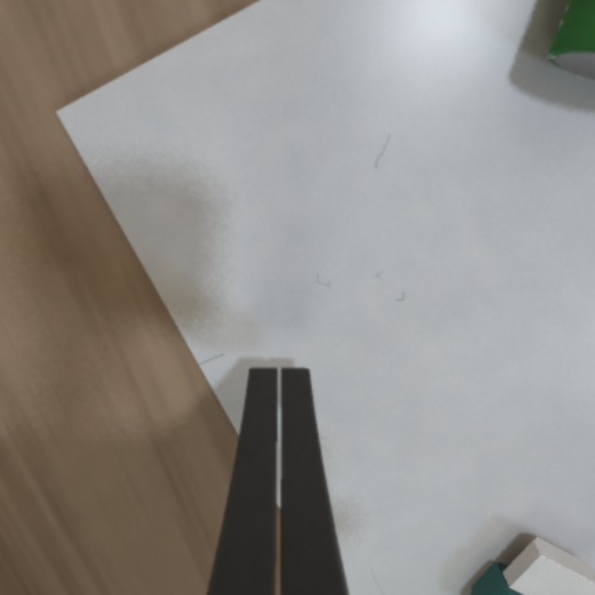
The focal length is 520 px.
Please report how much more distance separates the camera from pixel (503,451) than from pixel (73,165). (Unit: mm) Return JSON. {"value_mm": 20}
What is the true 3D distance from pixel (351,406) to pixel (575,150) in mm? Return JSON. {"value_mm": 79}
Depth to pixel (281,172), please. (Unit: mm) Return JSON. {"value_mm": 118}
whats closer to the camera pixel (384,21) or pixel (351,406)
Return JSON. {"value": "pixel (384,21)"}
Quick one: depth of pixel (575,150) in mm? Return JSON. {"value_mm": 117}
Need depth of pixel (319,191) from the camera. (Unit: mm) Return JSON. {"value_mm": 119}
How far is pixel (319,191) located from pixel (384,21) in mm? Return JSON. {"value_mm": 36}
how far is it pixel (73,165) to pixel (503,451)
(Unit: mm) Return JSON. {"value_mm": 130}
